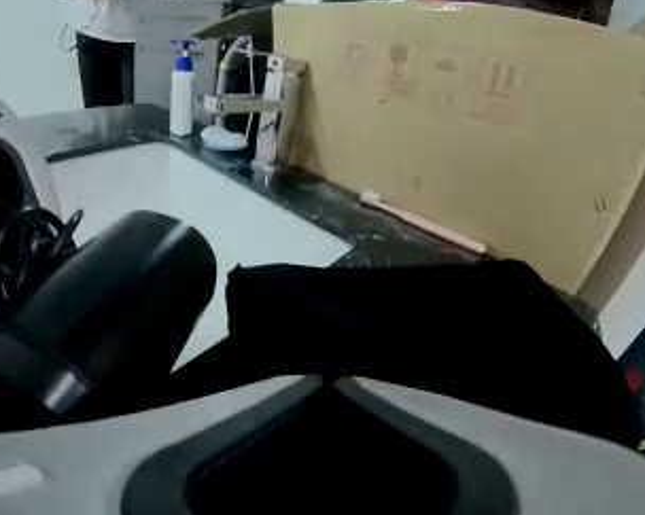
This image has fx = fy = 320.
| depth to the point at [469, 261] (inches) | 14.3 |
| real distance the point at [338, 79] to the point at [412, 206] (inches) | 7.8 |
| front-most of the point at [546, 217], the point at [329, 130] | point at [546, 217] |
| the point at [338, 79] z distance from camera (inches) | 15.2 |
| sensor-to-point at [270, 83] distance (inches) | 16.0 |
